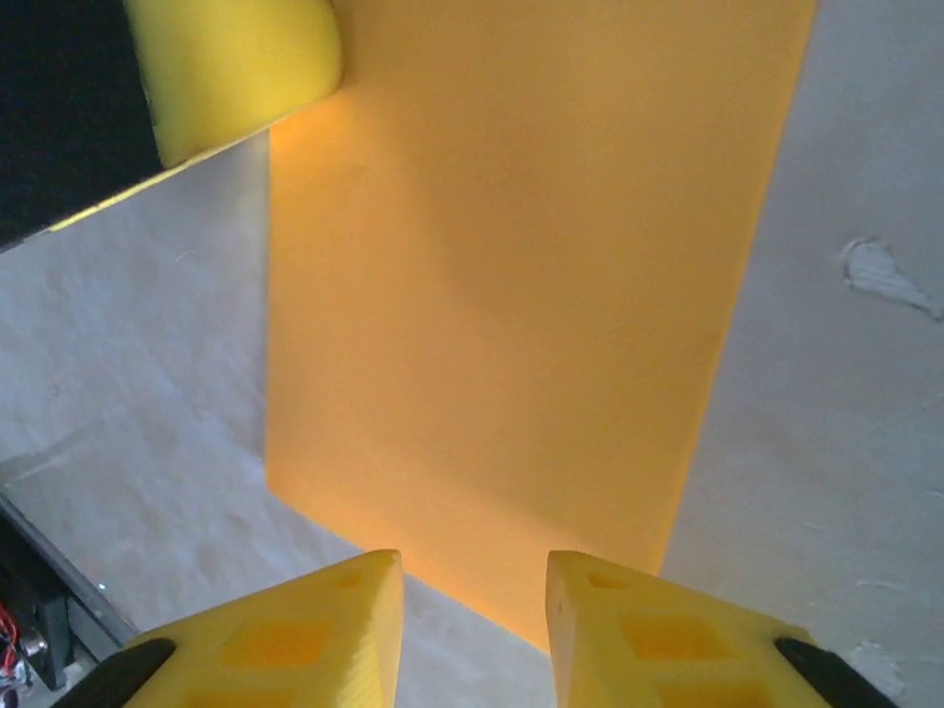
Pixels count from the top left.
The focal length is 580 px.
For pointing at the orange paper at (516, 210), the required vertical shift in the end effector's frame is up.
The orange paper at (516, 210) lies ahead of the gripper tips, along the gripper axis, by 3 cm.
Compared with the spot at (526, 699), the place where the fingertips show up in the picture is higher.
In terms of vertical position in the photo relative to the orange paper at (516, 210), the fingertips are further down.
